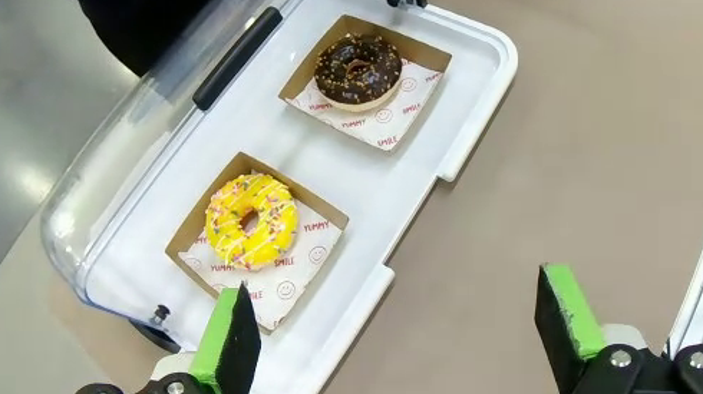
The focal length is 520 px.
### quick one: does the white tray @ [378, 186] move right or left to get to the yellow donut @ [260, 194]?
left

### To put the chocolate donut @ [359, 70] at the white tray @ [378, 186], which way in the frame must it move? Answer with up or down.
down

### I need to know whether the chocolate donut @ [359, 70] is narrow enough for fingers that open to 220 mm. Is it? Answer yes or no.
yes

### Looking from the yellow donut @ [260, 194] in the image, is the chocolate donut @ [359, 70] up or down?
up

